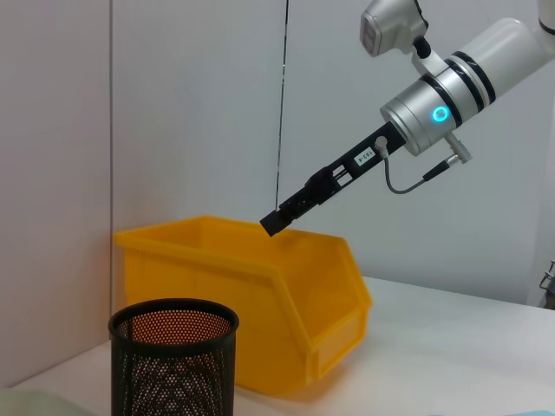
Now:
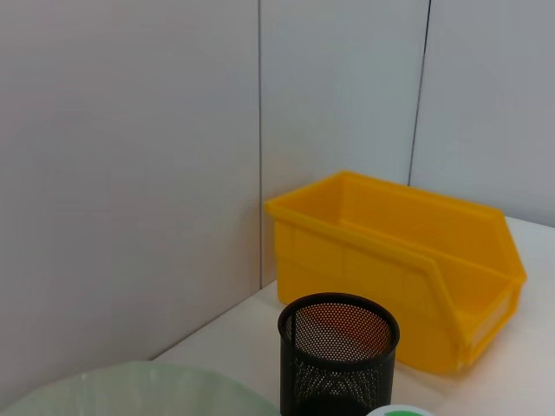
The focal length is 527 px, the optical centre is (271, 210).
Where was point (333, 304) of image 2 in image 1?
[175, 311]
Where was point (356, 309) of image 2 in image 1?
[196, 314]
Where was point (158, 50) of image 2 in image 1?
out of view
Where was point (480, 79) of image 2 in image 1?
[330, 149]
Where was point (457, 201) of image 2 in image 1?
[306, 233]
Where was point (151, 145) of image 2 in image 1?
out of view
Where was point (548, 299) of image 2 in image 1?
[398, 334]
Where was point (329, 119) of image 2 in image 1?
[188, 168]
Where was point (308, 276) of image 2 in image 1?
hidden
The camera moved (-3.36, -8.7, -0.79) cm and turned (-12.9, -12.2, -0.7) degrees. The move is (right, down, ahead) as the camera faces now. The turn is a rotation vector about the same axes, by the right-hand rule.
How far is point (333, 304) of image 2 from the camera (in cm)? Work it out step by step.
Match in image 1: (175, 311)
Lens distortion: small
Without the rotation = (175, 311) rotated by (12.9, 12.2, 0.7) degrees = (289, 190)
Disparity in y = 190 − 304 = -114 px
Pixels from centre = 190 − 210 = -20 px
Depth = (focal length × move down − pixels from centre × move ahead) ÷ disparity = (527 × (-8.7) − (-20) × (-0.79)) ÷ (-114) = (-4584.9 − 15.8) ÷ (-114) = -4600.7 ÷ (-114) = 40.4 cm
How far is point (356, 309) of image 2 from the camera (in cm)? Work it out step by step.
Match in image 1: (196, 314)
Lens distortion: small
Without the rotation = (196, 314) rotated by (12.9, 12.2, 0.7) degrees = (309, 193)
Disparity in y = 193 − 309 = -116 px
Pixels from centre = 193 − 210 = -17 px
Depth = (focal length × move down − pixels from centre × move ahead) ÷ disparity = (527 × (-8.7) − (-17) × (-0.79)) ÷ (-116) = (-4584.9 − 13.43) ÷ (-116) = -4598.33 ÷ (-116) = 39.6 cm
